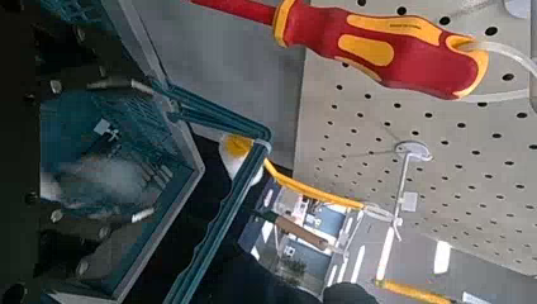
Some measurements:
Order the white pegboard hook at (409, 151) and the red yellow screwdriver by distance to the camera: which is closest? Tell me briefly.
The red yellow screwdriver is nearer the lens.
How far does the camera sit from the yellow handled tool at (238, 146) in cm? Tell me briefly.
Its depth is about 27.1 centimeters.
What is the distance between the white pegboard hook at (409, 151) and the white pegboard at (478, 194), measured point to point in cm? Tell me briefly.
Around 10.1 centimeters.
